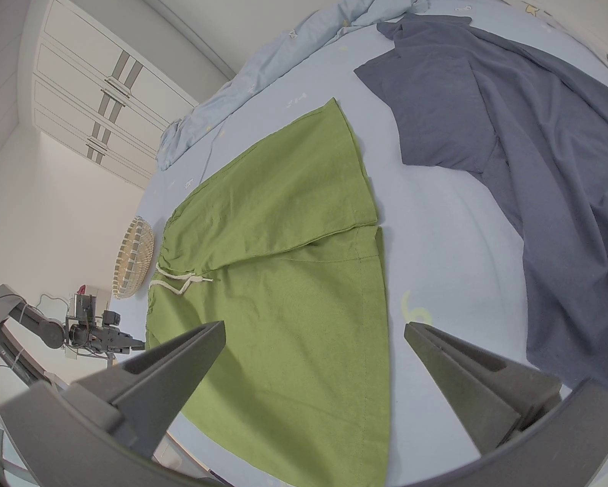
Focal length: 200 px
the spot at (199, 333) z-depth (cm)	7.6
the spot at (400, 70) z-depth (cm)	22.4
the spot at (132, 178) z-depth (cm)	170.2
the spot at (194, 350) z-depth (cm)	6.7
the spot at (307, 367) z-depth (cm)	17.3
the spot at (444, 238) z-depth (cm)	14.9
